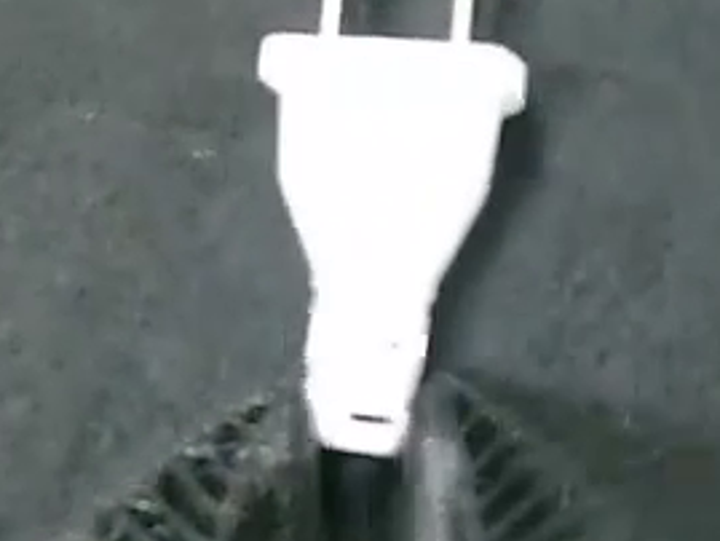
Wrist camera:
The point at x=657, y=445 is how far from the camera? Measure in inches. No need to be exact. Just the number.
Answer: 5
How long would a straight line from the point at x=17, y=432 to the point at x=397, y=148 be? Measure in inches. No need to be exact. Just the number.
Answer: 2
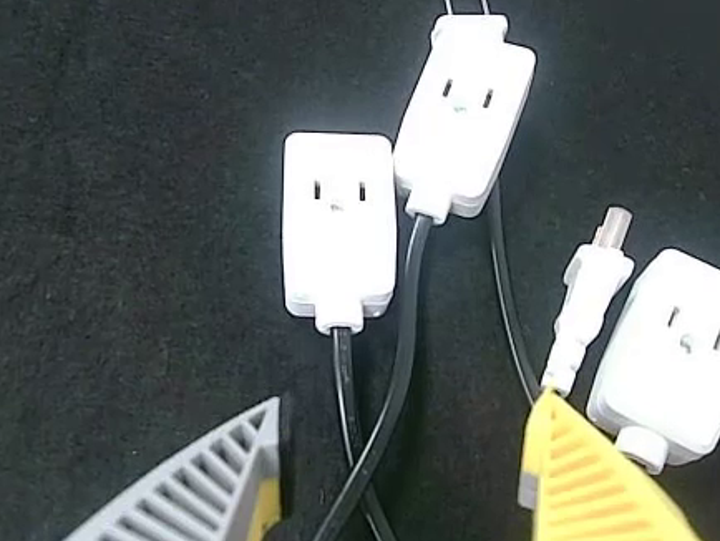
The point at x=710, y=453 is how far from the camera? Measure in inches. No need to be exact. Just the number.
Answer: 8
How long would a straight line from the point at x=45, y=346 to the point at x=710, y=453 be? Measure in inches. No need to be exact. Just the number.
Answer: 7
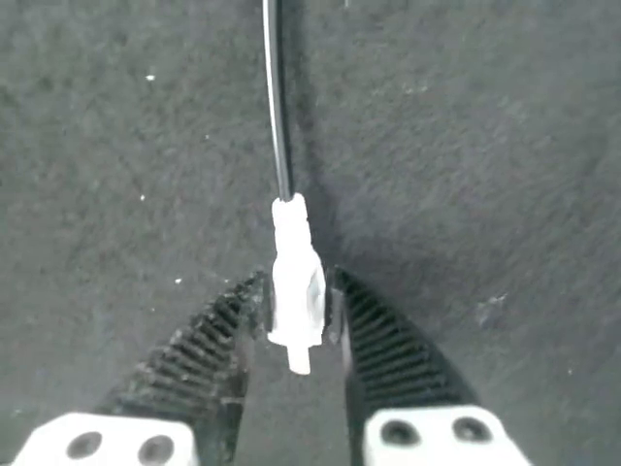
The point at x=340, y=441 is how far from the camera? Measure in inches. No need to be exact. Just the number.
Answer: 6
How long would a straight line from the point at x=340, y=441 to the point at x=396, y=443 be? Measure in inches. No need to be exact. Just the number.
Answer: 4
